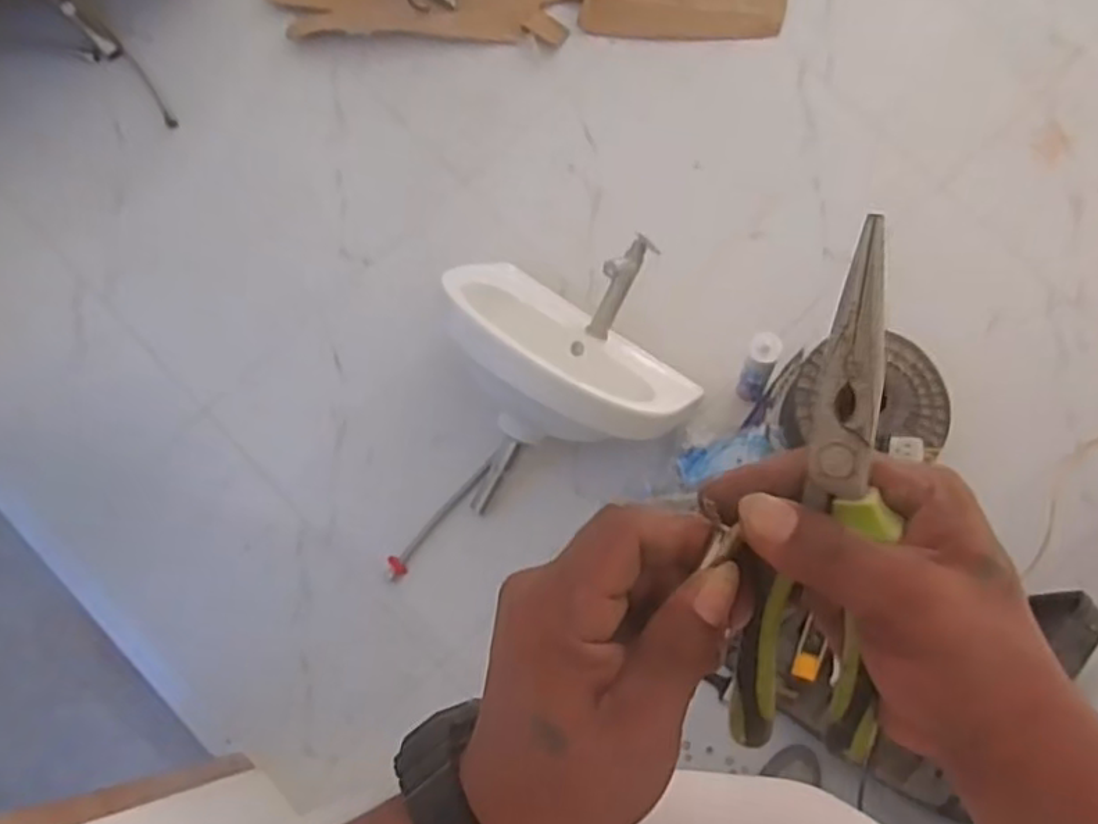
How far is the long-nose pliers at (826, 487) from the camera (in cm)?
28.2
